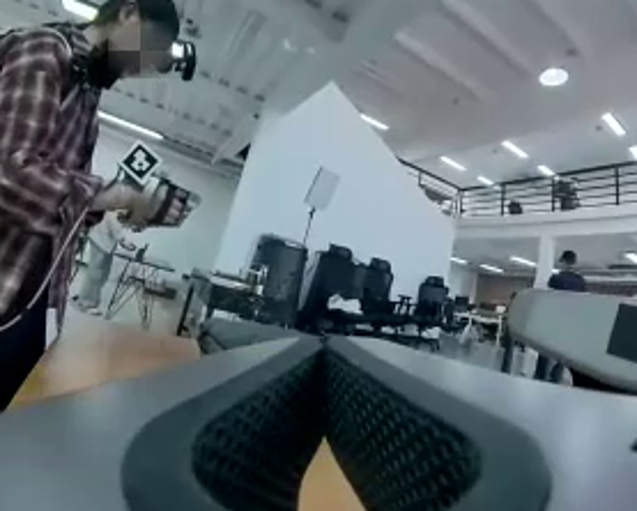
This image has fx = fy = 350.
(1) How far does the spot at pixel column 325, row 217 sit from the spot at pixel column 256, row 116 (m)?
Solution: 1.56
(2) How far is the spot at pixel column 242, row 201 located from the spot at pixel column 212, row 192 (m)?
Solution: 1.76
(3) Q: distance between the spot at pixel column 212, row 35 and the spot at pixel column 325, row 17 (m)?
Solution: 1.26
